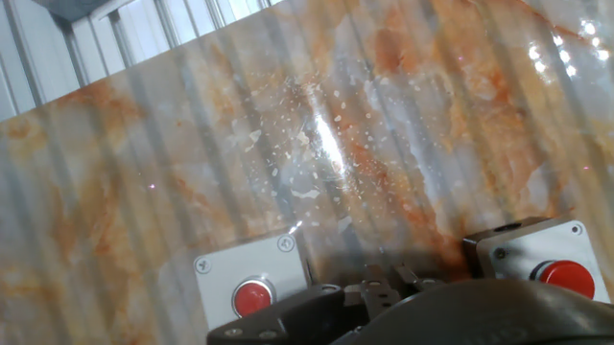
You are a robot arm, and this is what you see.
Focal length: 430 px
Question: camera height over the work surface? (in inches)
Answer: Around 15.3 inches.

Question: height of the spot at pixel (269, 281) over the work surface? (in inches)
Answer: Around 3.3 inches.

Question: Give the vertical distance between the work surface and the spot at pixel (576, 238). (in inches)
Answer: Around 2.7 inches.

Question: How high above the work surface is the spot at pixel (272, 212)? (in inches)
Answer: Around 0.0 inches.

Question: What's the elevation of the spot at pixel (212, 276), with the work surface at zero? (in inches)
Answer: Around 3.3 inches.

